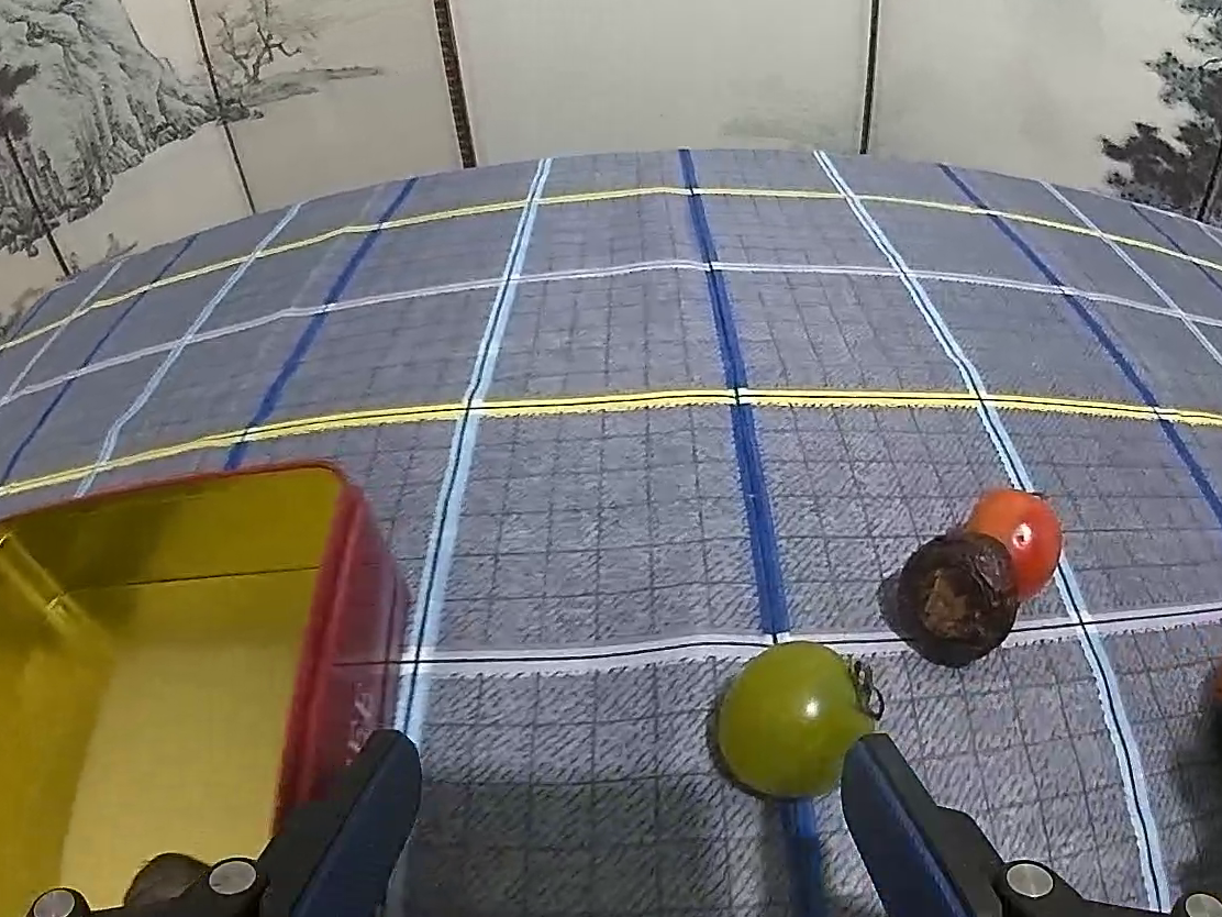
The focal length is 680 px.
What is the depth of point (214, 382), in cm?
29.3
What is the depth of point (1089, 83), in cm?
51.6
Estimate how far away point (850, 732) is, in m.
0.138
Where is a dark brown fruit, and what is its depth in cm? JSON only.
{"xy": [958, 599], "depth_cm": 16.3}
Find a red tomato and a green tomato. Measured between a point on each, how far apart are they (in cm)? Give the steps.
Red tomato: at (1022, 537), depth ≈ 17.0 cm
Green tomato: at (791, 720), depth ≈ 13.7 cm
Difference across the image ≈ 8.8 cm
Depth difference = 17.0 - 13.7 = 3.3 cm
Total distance = √(difference across the image² + depth difference²) = √(8.8² + 3.3²) = 9.4 cm
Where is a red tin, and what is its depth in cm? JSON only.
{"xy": [346, 608], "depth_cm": 15.1}
